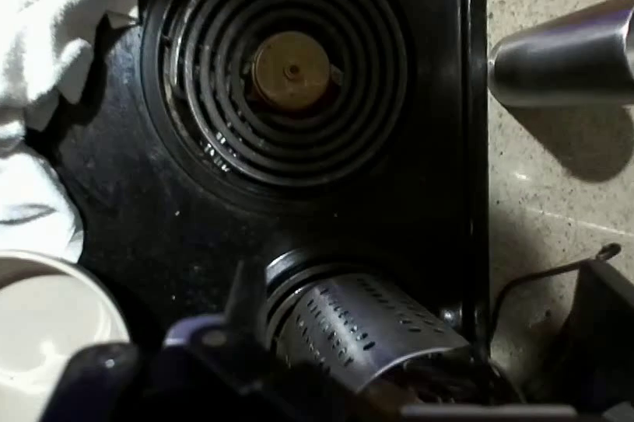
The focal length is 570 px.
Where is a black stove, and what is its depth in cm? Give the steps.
Location: (271, 134)
Edge pixels: (43, 135), (485, 130)
Apparent span = √((485 − 43)² + (135 − 130)²) = 442 px
True span ≈ 36.1 cm
Depth = focal length × true span / apparent span = 570 × 36.1 / 442 = 46.6 cm
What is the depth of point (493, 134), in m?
0.557
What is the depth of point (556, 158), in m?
0.573
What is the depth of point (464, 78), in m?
0.487
